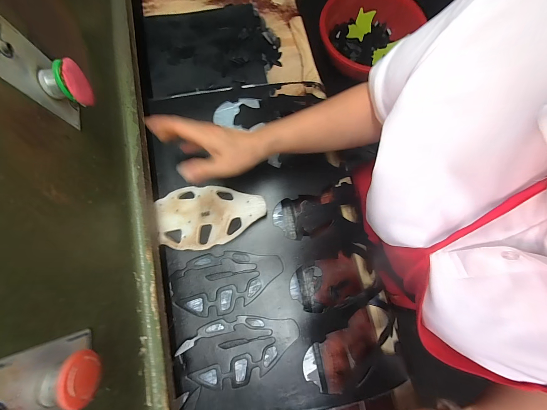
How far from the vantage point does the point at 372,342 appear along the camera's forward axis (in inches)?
16.81

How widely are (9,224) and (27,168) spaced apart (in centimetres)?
5.6

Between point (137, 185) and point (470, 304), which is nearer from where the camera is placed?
point (470, 304)

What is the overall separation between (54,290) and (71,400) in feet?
0.285

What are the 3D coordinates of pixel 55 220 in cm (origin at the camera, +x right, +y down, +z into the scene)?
(-19.8, 1.4, 22.8)

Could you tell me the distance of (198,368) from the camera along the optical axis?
37.1 centimetres

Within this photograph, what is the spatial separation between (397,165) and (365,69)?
796 mm

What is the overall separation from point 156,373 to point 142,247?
160mm

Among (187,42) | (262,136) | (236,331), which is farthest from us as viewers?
(187,42)

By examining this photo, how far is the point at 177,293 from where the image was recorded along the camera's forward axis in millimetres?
391

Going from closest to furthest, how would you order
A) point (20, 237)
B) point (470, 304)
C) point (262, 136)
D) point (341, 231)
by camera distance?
point (20, 237)
point (470, 304)
point (262, 136)
point (341, 231)

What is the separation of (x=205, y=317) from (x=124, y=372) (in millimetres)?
125

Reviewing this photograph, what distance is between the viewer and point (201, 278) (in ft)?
1.299

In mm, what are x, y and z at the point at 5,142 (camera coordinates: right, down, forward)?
(-211, -49, 197)

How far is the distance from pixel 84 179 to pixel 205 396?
336 millimetres

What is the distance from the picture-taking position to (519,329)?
203 millimetres

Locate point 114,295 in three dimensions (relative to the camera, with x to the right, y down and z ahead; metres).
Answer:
(-0.181, 0.104, 0.287)

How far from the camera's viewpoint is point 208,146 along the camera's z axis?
33.1cm

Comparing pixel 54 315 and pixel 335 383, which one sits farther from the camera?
pixel 335 383

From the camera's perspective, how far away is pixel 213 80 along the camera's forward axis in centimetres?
53.2

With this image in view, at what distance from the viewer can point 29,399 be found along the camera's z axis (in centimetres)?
17.4

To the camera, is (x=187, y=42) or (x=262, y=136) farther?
(x=187, y=42)

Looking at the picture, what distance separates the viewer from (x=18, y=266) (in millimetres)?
185
